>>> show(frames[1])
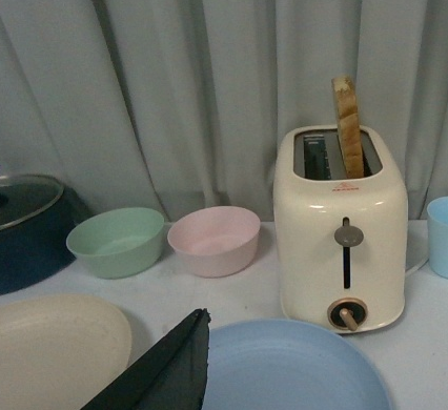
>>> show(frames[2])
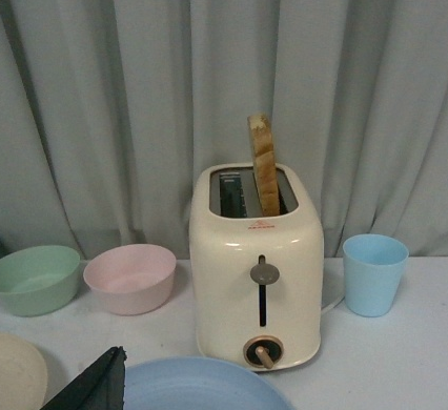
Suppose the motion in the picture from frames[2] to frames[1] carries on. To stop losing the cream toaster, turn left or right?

Right.

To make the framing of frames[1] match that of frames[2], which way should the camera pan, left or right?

Right.

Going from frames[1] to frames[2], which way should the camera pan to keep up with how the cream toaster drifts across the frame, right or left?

Left.

